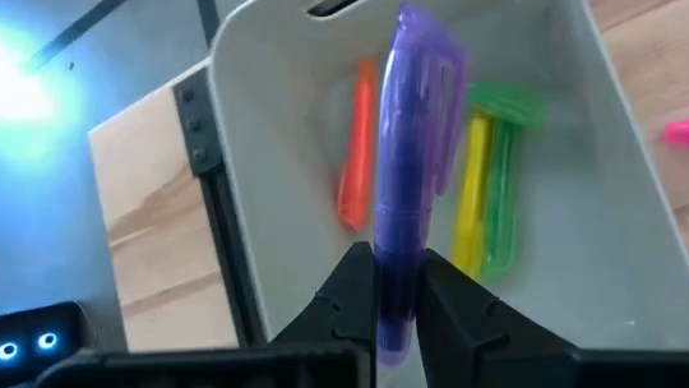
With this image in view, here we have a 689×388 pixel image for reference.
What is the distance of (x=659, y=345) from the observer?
0.524ft

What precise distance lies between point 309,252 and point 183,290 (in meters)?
0.13

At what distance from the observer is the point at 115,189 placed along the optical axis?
30.5 centimetres

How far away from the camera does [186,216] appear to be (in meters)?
0.27

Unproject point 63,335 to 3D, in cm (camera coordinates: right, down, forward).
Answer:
(-98.3, 49.4, 147.7)

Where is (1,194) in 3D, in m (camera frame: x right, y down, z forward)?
(-1.503, 0.003, 1.863)

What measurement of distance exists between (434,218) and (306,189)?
0.06 m

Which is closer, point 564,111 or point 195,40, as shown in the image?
point 564,111

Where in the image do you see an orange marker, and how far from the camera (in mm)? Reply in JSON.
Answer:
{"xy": [356, 148], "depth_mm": 207}

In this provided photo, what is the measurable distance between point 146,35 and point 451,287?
1687 millimetres

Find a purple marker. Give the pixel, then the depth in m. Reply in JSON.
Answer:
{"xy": [408, 178], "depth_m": 0.083}

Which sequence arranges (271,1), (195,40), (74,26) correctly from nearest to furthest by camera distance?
(271,1), (195,40), (74,26)

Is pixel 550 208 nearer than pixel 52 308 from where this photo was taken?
Yes

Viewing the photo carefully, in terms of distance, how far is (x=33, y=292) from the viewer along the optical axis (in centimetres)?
172.7

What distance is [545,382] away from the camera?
0.04 metres

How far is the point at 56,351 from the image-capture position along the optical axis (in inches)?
56.93

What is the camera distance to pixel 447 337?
0.08 metres

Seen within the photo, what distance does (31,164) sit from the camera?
1.78 metres

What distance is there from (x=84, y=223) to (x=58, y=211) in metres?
0.19
